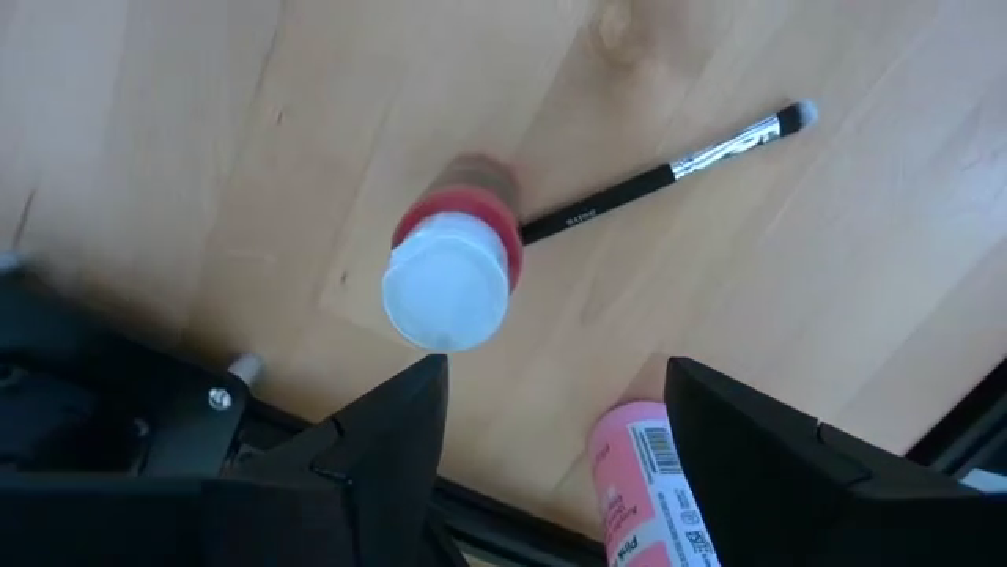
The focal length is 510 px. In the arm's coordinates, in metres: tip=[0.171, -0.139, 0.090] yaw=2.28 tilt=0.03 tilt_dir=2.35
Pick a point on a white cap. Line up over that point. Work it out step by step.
White cap: at (446, 284)
Where the gripper would land: (526, 249)
Gap right in the picture ≈ -0.022 m
Gap up in the picture ≈ 0.020 m, after correcting for the viewing angle (in raw pixels, the point is below the landing spot)
Picture right, in the arm's axes = (cos(yaw), sin(yaw)) = (cos(2.28), sin(2.28)) = (-0.651, 0.759)
Picture up, in the arm's axes = (-sin(yaw), cos(yaw)) = (-0.759, -0.651)
Move = gap right × picture right + gap up × picture up = -0.022 × (-0.651, 0.759) + 0.020 × (-0.759, -0.651) = (-0.001, -0.030) m
Goal = tip + move = (0.171, -0.139) + (-0.001, -0.030) = (0.170, -0.169) m
Distance to move = √((-0.001)² + (-0.030)²) = 0.030 m
Already lined up (within 0.02 m)? 0.030 ≥ 0.02, so no
